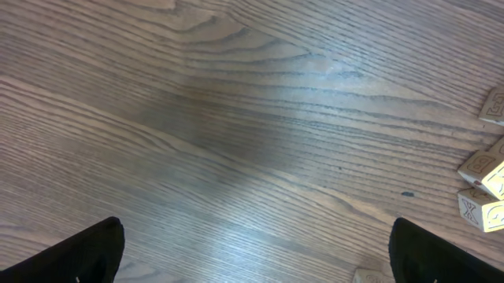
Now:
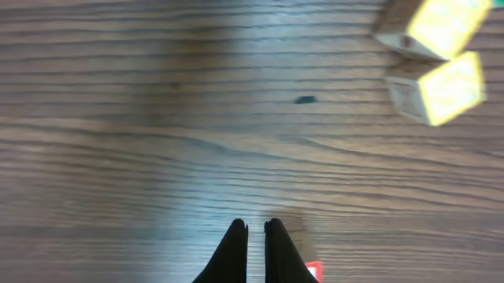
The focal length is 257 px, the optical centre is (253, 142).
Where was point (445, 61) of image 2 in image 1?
[498, 200]
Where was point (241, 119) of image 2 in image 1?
[368, 195]
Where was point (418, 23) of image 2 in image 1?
[488, 179]
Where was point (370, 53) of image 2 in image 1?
[452, 179]
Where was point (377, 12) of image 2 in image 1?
[462, 159]
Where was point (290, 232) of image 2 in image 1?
[371, 269]
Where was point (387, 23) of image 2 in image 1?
[467, 168]
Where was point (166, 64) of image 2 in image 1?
[341, 157]
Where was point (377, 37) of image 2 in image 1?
[459, 172]
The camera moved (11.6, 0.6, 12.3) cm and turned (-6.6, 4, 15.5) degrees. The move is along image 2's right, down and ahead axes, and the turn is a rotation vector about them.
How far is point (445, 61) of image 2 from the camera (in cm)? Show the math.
Same point in image 1: (498, 200)
Lens distortion: small
Without the rotation = (498, 200) rotated by (6.6, -4, -15.5) degrees = (467, 107)
Shift in y = 107 - 61 = 46 px
Pixels from centre = 107 - 142 = -35 px
Depth = (focal length * move down - pixels from centre * move ahead) / shift = (257 * 0.6 - (-35) * 12.3) / 46 = (154.2 - (-430.5)) / 46 = 584.7 / 46 = 12.7 cm
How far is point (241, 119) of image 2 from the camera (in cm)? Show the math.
Same point in image 1: (368, 195)
Lens distortion: small
Without the rotation = (368, 195) rotated by (6.6, -4, -15.5) degrees = (352, 135)
Shift in x = 352 - 241 = 111 px
Pixels from centre = 352 - 253 = 99 px
Depth = (focal length * move right - pixels from centre * move ahead) / shift = (257 * 11.6 - 99 * 12.3) / 111 = (2981.2 - 1217.7) / 111 = 1763.5 / 111 = 15.9 cm
